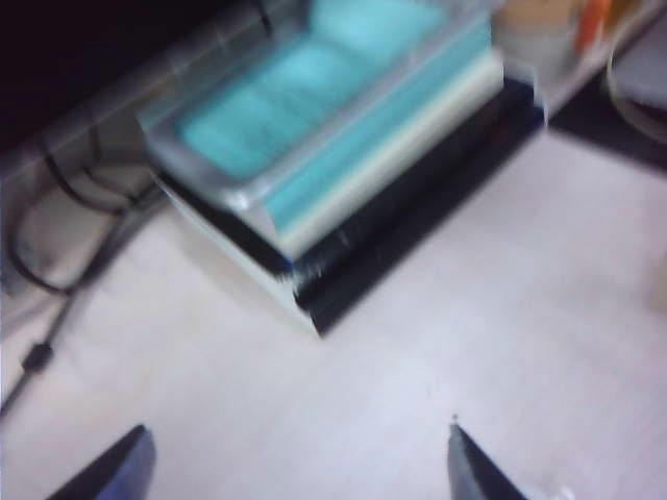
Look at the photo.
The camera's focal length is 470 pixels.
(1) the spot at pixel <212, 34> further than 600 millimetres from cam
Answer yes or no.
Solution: No.
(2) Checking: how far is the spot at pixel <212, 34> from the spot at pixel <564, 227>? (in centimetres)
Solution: Straight line: 29.2 centimetres.
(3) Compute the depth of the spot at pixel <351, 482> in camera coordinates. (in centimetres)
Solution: I'd estimate 29.0 centimetres.
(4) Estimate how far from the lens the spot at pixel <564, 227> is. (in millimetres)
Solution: I'd estimate 375 millimetres.
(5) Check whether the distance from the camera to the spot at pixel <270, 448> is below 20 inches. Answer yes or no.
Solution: Yes.
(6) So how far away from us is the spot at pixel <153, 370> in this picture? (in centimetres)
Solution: Somewhere near 36.7 centimetres.
